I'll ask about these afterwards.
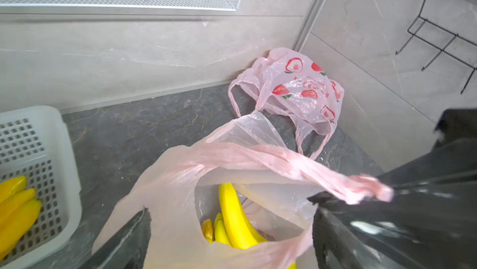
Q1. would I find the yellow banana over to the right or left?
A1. left

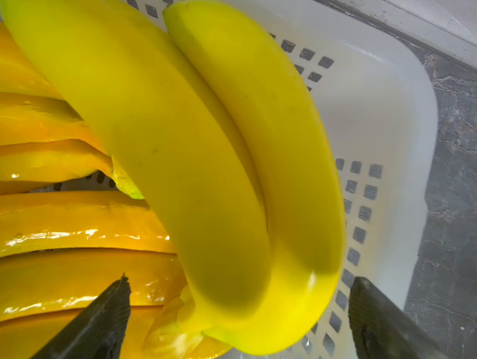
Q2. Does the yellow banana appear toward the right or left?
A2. left

